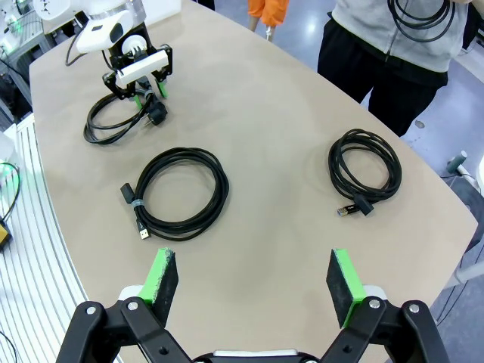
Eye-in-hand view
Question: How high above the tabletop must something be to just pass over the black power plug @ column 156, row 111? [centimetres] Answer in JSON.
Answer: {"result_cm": 2.9}

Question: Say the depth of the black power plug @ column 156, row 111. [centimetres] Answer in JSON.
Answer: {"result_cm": 47.0}

